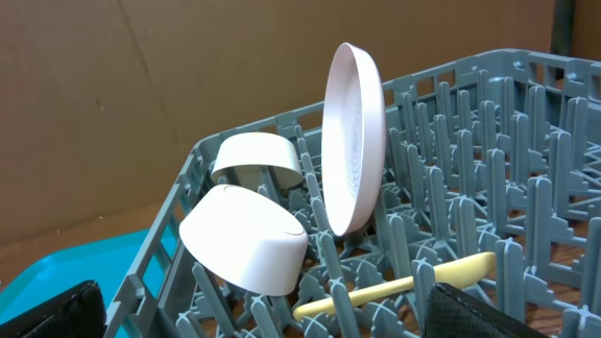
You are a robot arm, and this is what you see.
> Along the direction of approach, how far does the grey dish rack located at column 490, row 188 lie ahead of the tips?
~211 mm
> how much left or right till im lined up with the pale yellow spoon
right: 131 mm
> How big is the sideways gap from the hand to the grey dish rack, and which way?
right: 211 mm
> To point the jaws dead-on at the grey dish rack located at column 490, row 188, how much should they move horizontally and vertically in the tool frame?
right: 211 mm, then down: 70 mm
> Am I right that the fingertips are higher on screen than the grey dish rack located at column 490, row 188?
no
